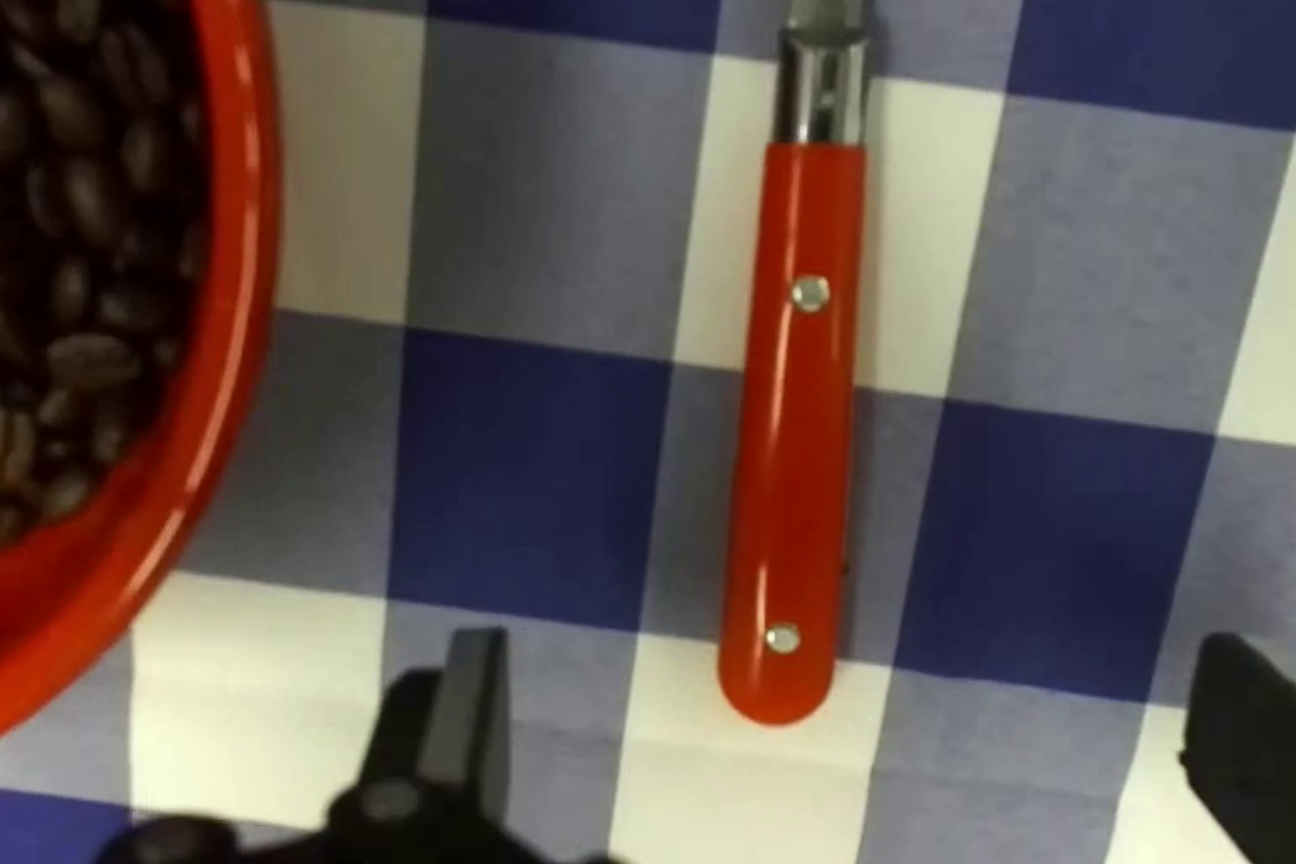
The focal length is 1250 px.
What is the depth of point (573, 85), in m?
0.174
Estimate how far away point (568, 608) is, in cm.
19.7
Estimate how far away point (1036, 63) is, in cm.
17.0
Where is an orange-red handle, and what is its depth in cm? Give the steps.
Pixel: (800, 348)
Endpoints: (772, 722), (821, 145)
Size in the image = sqrt((821 - 772)**2 + (722 - 145)**2) = 579 px
True size ~ 8.5 cm
Distance from the camera = focal length * true size / size in the image = 1250 * 8.5 / 579 = 18.4 cm
